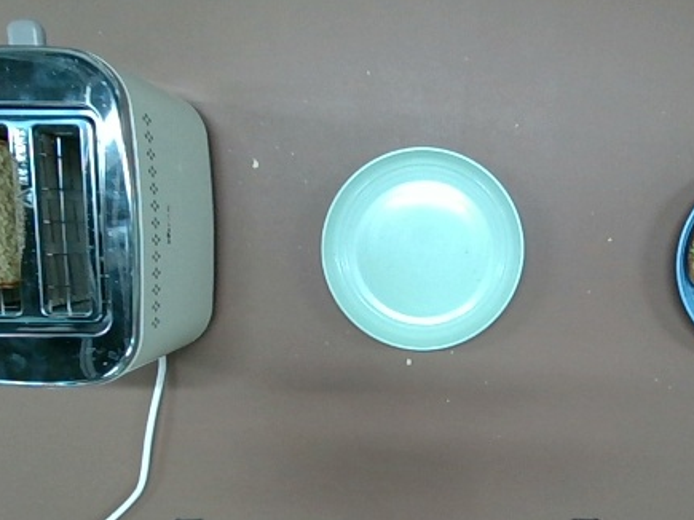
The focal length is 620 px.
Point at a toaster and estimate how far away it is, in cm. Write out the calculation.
Position in the image: (110, 152)
Edges: (57, 48), (84, 383)
Apparent size = sqrt((84 - 57)^2 + (383 - 48)^2) = 336 px
Real size ≈ 24.5 cm
Distance = focal length * real size / apparent size = 620 * 24.5 / 336 = 45.2 cm
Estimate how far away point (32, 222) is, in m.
0.453
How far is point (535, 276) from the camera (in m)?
0.632
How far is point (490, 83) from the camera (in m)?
0.610
